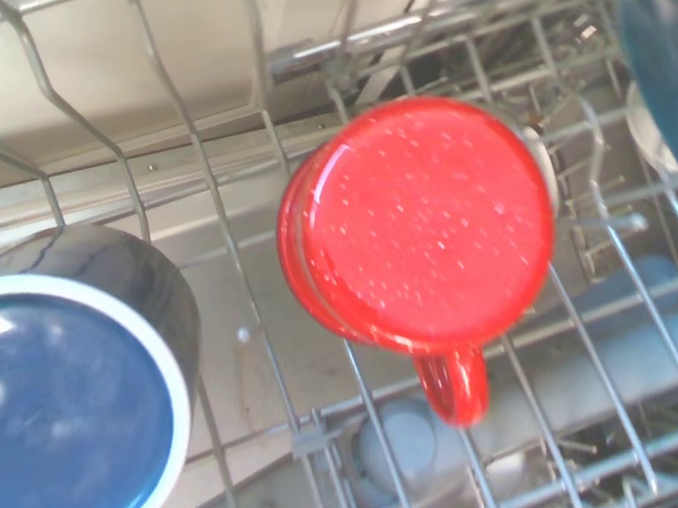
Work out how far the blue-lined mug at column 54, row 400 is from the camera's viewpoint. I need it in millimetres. 201 mm from the camera.
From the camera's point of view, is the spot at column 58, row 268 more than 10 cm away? yes
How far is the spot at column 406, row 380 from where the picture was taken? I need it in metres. 0.306 m, roughly.
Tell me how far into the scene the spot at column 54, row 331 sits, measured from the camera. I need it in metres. Looks like 0.199 m.
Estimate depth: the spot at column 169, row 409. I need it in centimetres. I'd estimate 20.7 cm.
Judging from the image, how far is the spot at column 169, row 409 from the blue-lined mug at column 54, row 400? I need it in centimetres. About 3.1 cm.
